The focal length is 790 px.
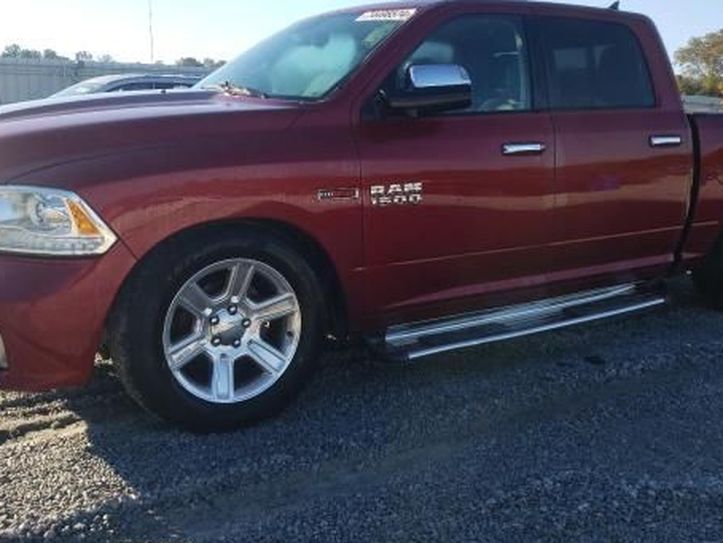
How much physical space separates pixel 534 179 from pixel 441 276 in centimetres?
72

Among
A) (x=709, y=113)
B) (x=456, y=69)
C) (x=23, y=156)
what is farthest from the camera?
(x=709, y=113)

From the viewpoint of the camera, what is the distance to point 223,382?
340cm

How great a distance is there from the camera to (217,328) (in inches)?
133

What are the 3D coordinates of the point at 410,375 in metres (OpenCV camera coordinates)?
(0.25, 0.54, 4.16)

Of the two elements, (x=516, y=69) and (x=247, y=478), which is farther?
(x=516, y=69)

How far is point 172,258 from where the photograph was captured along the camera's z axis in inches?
124

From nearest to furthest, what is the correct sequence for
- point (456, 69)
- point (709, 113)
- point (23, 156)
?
point (23, 156)
point (456, 69)
point (709, 113)

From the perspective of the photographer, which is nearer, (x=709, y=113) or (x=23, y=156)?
(x=23, y=156)

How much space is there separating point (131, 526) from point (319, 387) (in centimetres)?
142

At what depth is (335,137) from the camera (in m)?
3.48

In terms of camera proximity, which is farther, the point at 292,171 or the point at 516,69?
the point at 516,69

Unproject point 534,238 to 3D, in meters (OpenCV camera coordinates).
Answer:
(0.90, -0.18, 4.12)

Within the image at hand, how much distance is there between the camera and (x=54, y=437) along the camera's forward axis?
3.34m

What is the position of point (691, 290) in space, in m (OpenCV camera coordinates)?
(2.52, 0.14, 6.05)

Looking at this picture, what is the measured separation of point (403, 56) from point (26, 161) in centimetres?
176

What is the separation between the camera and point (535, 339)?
477 cm

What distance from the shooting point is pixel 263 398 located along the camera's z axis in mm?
3451

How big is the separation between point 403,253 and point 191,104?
1214 mm

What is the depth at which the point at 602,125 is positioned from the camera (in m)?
4.36

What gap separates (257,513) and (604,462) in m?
1.40

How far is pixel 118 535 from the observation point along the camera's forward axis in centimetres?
266

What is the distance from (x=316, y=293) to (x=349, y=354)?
3.57 feet
